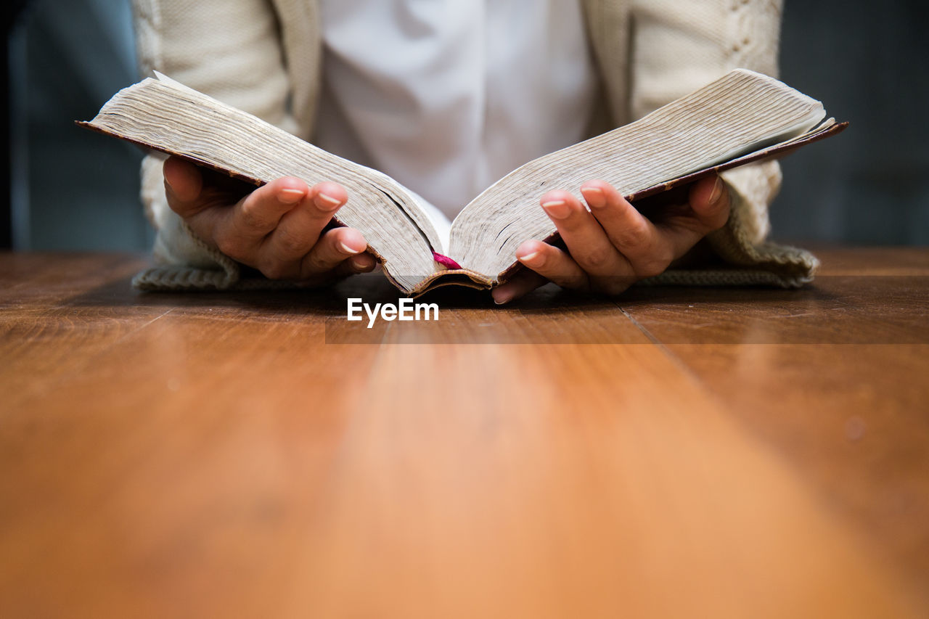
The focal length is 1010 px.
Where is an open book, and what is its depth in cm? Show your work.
Position in the image: (514, 197)
Opposite edges: (85, 125), (842, 125)
Apparent size = 842 - 85 = 757 px
Physical size ≈ 29.0 cm
Distance = focal length * physical size / apparent size = 1010 * 29.0 / 757 = 38.7 cm
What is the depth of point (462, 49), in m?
0.533
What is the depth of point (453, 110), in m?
0.548
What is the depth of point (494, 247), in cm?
39.6
